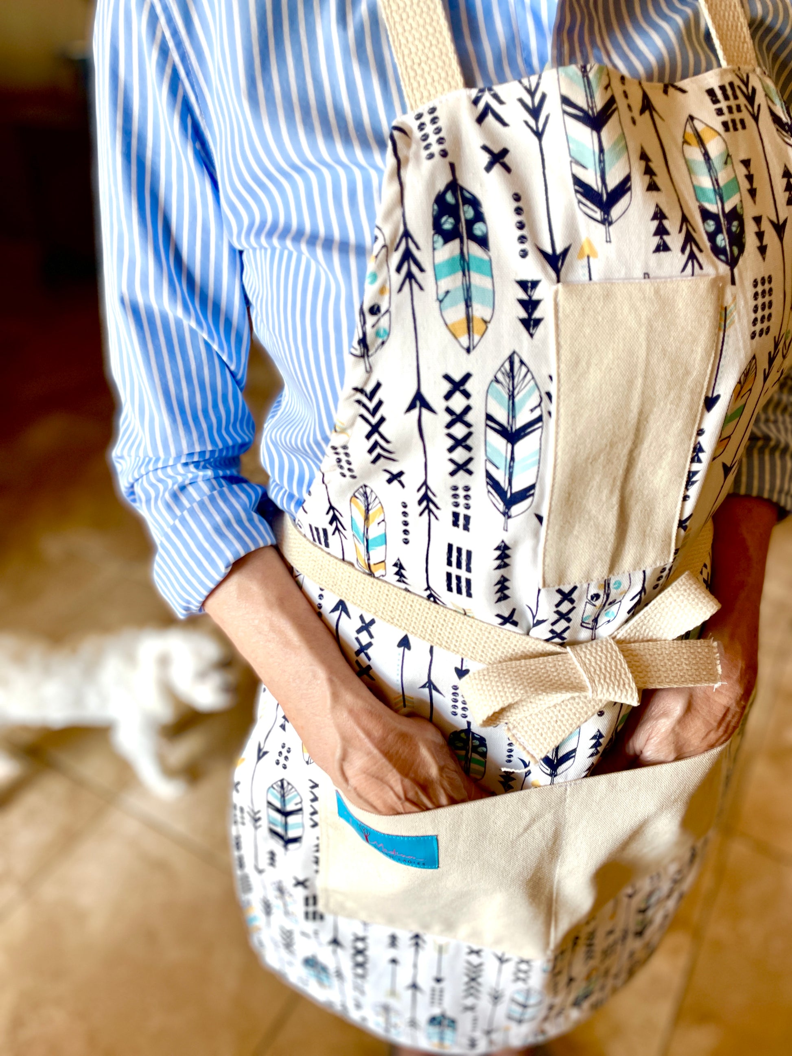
Which lies at a shorter distance from the camera: the beige canvas front pocket seen at column 514, row 855 or point column 177, row 55?
Answer:
Point column 177, row 55
Please tell me the depth of the apron waist tie as seen from the camera.
Answer:
About 73.4 cm
Between point column 631, row 96 and point column 589, row 657, which is nearer the lens?
Answer:
Point column 631, row 96
Quick sanity check: the shirt cuff seen at column 209, row 544 more than 56 cm out from the camera? Answer yes or no.
Answer:
Yes
